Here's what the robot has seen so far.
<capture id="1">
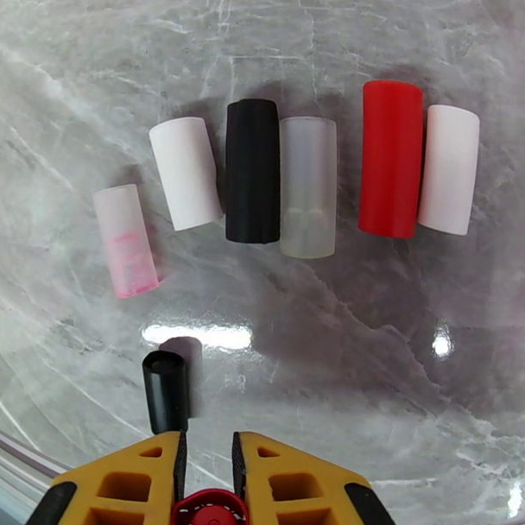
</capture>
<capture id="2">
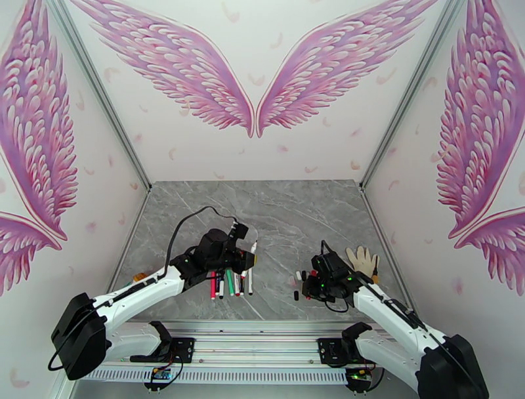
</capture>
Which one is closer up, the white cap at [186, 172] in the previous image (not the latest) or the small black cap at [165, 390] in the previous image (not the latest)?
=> That's the white cap.
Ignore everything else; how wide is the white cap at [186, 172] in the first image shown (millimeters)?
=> 16 mm wide.
